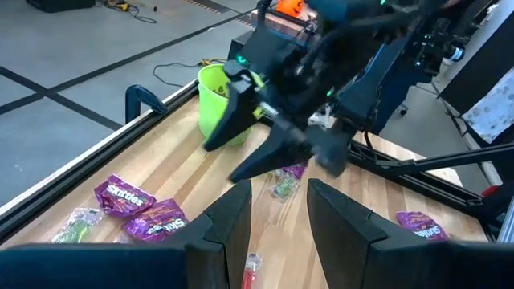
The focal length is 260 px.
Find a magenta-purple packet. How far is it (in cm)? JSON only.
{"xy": [161, 220], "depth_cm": 36.3}
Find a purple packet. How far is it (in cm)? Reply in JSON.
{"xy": [124, 200], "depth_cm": 37.2}
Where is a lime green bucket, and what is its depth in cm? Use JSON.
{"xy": [213, 79], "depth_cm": 55.1}
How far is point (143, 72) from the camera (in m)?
2.304
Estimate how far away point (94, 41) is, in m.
2.496
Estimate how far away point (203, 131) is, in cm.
53.7
